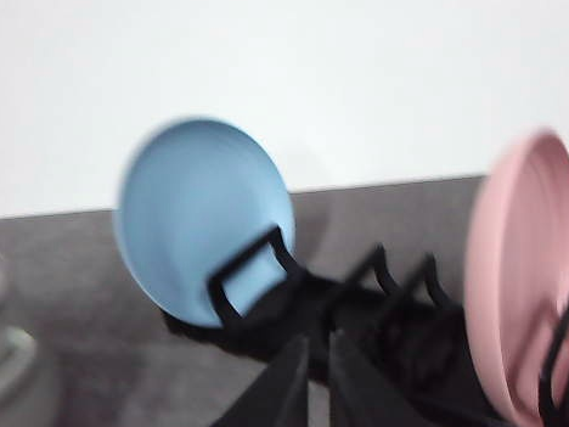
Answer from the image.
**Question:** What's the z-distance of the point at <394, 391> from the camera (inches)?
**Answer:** 3.4in

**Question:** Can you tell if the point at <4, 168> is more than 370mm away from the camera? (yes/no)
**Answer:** Yes

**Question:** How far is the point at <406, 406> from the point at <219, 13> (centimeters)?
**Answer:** 69.4cm

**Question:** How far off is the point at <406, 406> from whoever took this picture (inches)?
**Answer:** 3.2in

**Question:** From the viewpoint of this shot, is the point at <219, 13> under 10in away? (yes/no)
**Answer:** No

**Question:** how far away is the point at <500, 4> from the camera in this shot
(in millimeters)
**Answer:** 646mm

